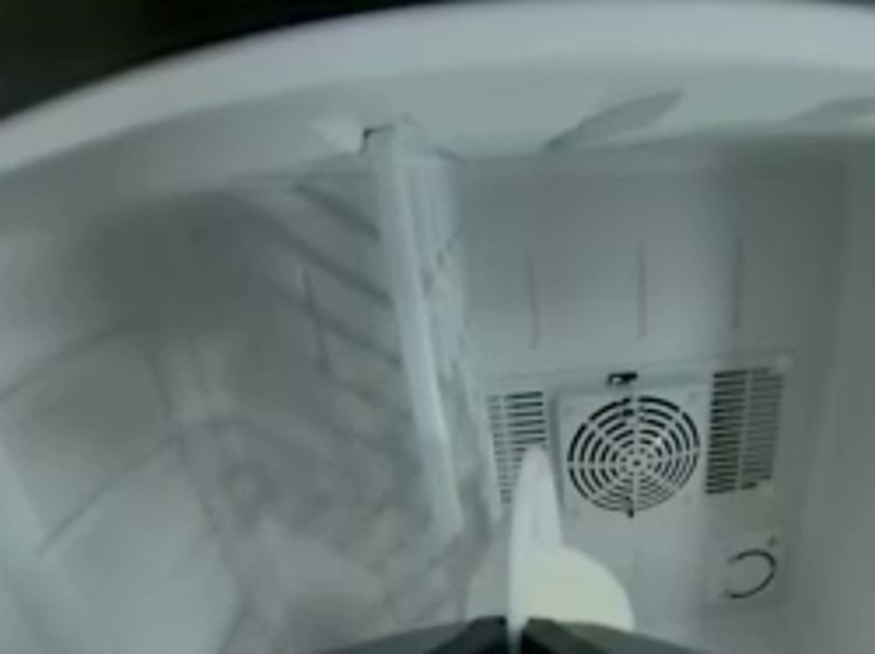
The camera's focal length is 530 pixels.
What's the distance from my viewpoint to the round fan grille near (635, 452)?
Approximately 30.3 centimeters.

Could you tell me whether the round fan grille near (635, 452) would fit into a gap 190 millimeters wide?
Yes.

